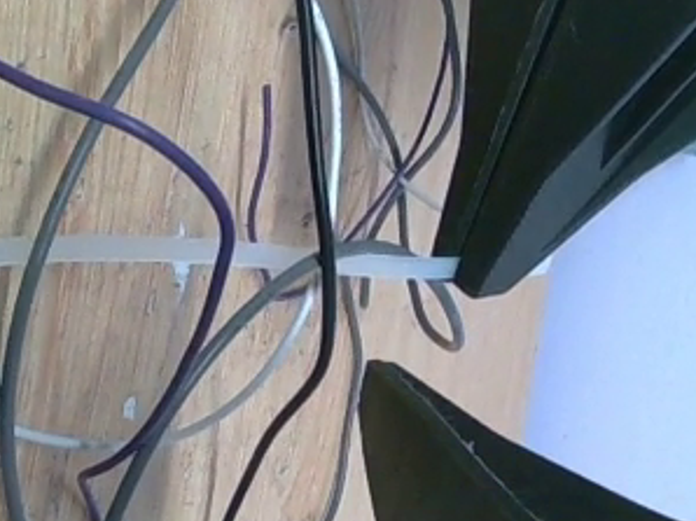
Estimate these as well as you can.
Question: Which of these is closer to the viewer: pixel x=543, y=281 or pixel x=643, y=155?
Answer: Pixel x=643, y=155.

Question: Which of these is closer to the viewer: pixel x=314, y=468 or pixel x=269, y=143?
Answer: Pixel x=269, y=143.

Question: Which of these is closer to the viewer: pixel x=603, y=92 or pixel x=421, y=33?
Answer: Pixel x=603, y=92.

